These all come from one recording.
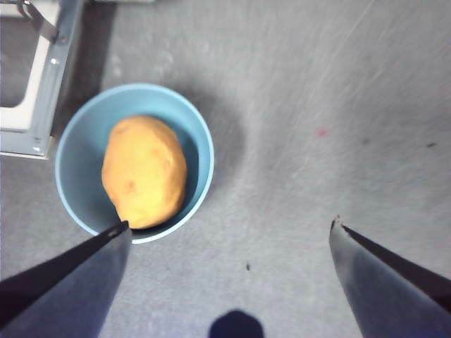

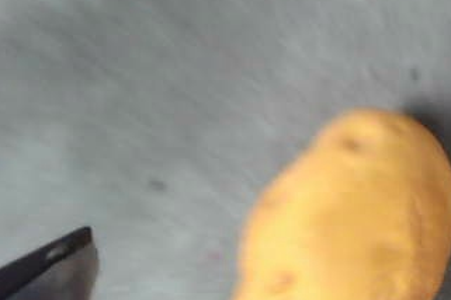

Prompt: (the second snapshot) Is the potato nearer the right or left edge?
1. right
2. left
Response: 1

